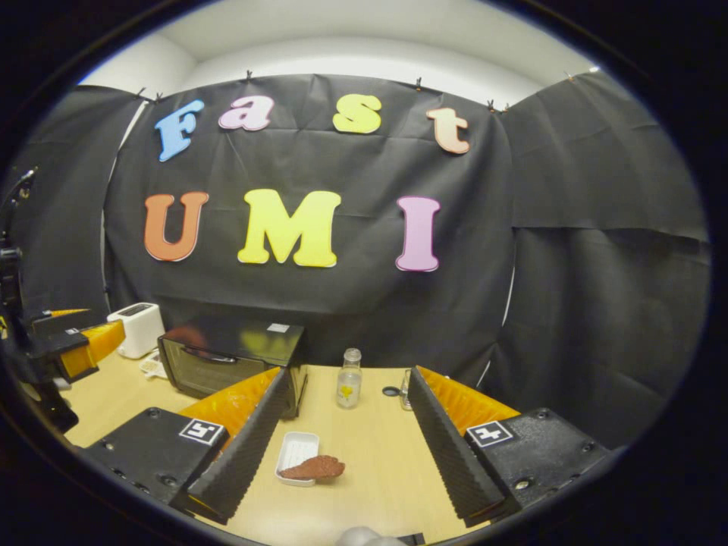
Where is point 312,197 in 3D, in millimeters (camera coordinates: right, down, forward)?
(-176, -303, 798)

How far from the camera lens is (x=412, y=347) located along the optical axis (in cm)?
86.2

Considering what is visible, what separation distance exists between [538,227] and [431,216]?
0.423m

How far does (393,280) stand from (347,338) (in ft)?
0.944

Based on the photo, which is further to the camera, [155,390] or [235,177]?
[235,177]

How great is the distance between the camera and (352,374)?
0.508 metres

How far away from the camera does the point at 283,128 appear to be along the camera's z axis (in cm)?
75.5

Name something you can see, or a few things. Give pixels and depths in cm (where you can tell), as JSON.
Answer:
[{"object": "oven", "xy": [231, 353], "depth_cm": 41.9}, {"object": "small clear bottle", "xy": [348, 379]}, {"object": "small white tray", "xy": [294, 450], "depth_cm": 33.0}]

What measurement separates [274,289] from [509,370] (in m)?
0.965

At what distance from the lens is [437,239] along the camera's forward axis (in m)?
0.842

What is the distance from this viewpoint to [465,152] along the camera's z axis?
833mm

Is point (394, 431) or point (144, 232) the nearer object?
point (394, 431)

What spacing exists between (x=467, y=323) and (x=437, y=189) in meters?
0.590

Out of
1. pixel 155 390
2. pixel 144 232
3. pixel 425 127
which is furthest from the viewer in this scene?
pixel 425 127

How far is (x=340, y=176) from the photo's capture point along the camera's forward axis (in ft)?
2.639

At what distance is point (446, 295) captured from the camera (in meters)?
0.860

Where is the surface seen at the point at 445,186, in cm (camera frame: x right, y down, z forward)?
(31.4, -36.9, 82.6)

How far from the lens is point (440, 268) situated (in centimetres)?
85.2
